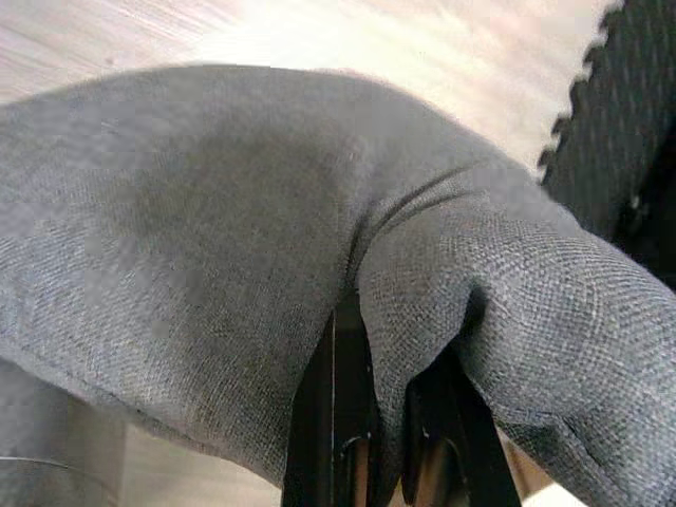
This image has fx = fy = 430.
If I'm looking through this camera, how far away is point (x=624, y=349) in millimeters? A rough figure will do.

roughly 62 mm

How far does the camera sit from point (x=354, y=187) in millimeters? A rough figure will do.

roughly 121 mm

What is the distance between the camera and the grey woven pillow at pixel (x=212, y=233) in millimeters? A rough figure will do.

roughly 101 mm

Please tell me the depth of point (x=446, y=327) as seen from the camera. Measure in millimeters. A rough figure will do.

roughly 64 mm

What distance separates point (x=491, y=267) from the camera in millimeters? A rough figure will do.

roughly 64 mm

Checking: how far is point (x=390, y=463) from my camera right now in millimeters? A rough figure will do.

roughly 70 mm

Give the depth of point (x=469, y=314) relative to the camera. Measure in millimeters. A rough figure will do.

roughly 66 mm

